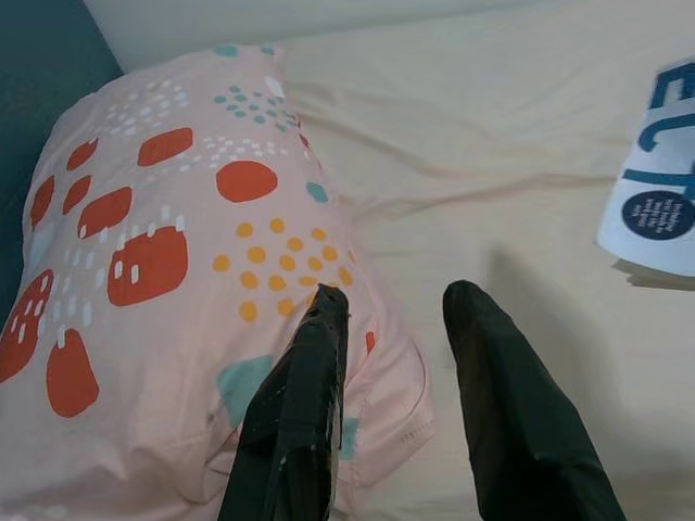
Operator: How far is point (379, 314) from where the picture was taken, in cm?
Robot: 34.1
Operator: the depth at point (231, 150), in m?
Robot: 0.420
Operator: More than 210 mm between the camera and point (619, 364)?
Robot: yes
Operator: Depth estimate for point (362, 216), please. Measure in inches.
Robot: 21.4
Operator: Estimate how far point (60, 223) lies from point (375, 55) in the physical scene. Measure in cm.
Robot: 61.0
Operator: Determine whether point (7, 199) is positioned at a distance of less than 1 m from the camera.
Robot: yes
